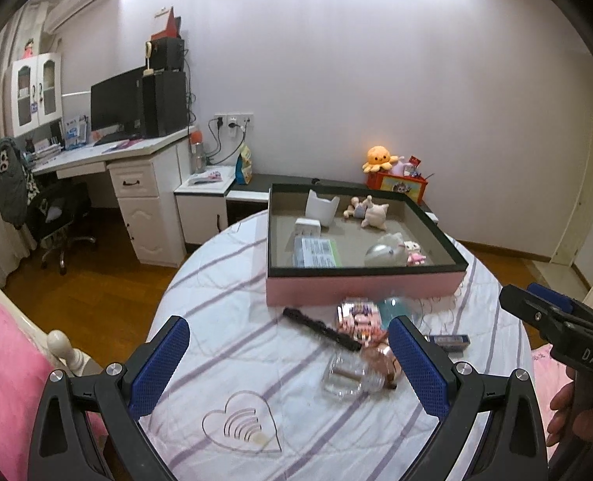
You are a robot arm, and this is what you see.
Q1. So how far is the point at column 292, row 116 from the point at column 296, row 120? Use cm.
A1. 3.0cm

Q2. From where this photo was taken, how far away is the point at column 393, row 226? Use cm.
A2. 44.9cm

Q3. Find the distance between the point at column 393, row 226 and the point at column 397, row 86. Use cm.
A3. 118.4cm

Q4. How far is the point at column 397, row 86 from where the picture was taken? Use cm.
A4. 111.9cm

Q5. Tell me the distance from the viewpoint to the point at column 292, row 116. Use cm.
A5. 128.1cm

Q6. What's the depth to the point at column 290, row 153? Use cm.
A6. 140.7cm

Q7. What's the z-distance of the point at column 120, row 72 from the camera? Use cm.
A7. 103.2cm

